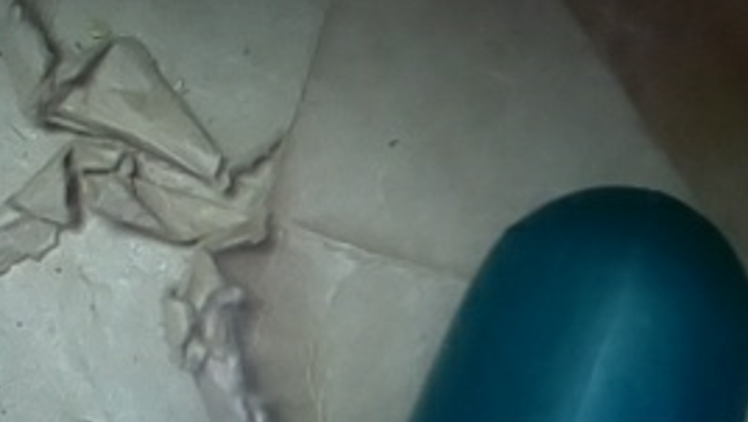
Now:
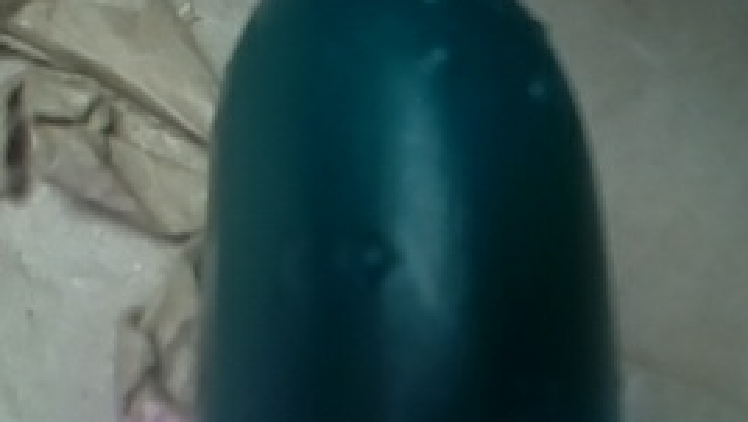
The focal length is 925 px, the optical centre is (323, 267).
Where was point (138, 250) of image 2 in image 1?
[162, 254]
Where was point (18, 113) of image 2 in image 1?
[71, 169]
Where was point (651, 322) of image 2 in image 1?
hidden
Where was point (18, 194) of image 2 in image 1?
[76, 225]
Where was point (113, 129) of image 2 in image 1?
[136, 173]
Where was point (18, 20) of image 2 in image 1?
[64, 106]
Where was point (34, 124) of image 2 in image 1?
[83, 175]
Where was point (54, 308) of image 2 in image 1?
[110, 302]
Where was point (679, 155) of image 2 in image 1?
[534, 148]
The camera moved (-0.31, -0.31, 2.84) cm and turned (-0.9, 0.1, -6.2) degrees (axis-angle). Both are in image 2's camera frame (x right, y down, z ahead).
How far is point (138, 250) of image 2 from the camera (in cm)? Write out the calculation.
Same point in image 1: (162, 254)
Lens distortion: small
Corrected for the turn = (162, 254) rotated by (0.9, -0.1, 6.2) degrees = (163, 222)
Disparity in y = 222 - 250 = -28 px
Pixels from centre = 222 - 267 = -45 px
Depth = (focal length * move down - pixels from centre * move ahead) / disparity = (925 * (-0.31) - (-45) * 2.84) / (-28) = (-286.75 - (-127.8)) / (-28) = -158.95 / (-28) = 5.7 cm
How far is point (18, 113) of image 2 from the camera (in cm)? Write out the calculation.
Same point in image 1: (71, 169)
Lens distortion: small
Corrected for the turn = (71, 169) rotated by (0.9, -0.1, 6.2) degrees = (82, 127)
Disparity in x = 82 - 18 = 64 px
Pixels from centre = 82 - 323 = -241 px
Depth = (focal length * move right - pixels from centre * move ahead) / disparity = (925 * (-0.31) - (-241) * 2.84) / 64 = (-286.75 - (-684.44)) / 64 = 397.69 / 64 = 6.2 cm
